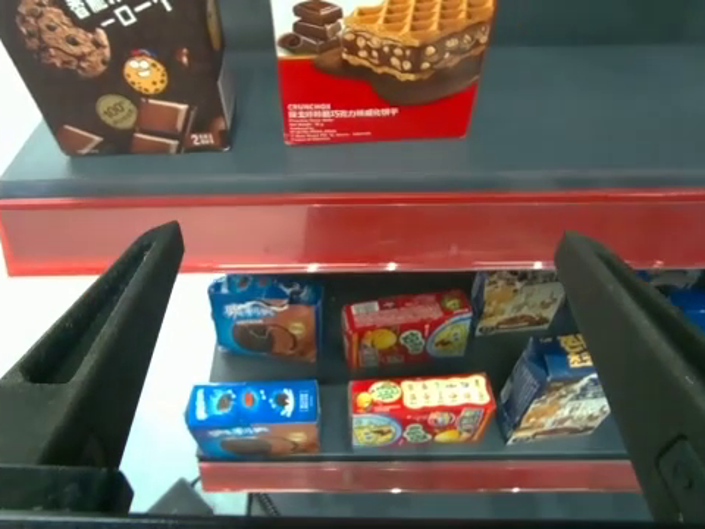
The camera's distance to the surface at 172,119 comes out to 23 centimeters.
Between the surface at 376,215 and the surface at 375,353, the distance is 36 centimeters.
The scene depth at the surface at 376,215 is 23 centimeters.
